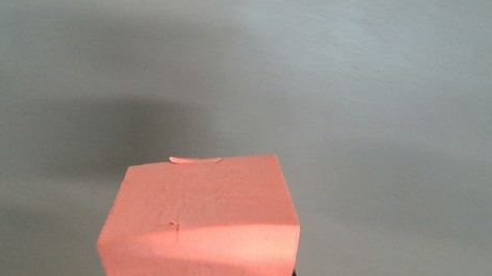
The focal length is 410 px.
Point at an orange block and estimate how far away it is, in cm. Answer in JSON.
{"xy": [197, 240], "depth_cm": 12.2}
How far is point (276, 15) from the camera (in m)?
0.307
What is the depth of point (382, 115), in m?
0.325
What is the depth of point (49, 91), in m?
0.320
